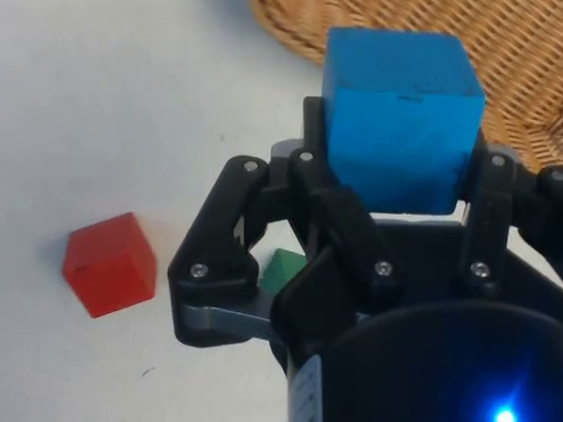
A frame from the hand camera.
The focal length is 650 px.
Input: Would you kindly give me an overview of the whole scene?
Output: A black robotic gripper is holding a blue block above a pale surface. A red block and a partly hidden green one rest on the surface, and part of a tan woven item is visible in the upper right. A bright blue light glows on the gripper near the bottom of the photo.
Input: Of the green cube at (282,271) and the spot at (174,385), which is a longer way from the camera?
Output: spot at (174,385)
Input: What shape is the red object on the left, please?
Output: The red object is shaped like a cube.
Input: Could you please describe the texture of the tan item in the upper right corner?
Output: It has a woven, wicker-like texture.
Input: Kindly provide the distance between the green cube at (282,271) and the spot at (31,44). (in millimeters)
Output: 241
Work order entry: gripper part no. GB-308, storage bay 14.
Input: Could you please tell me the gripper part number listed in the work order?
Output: GB-308
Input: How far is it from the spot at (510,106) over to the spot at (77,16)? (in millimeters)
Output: 309
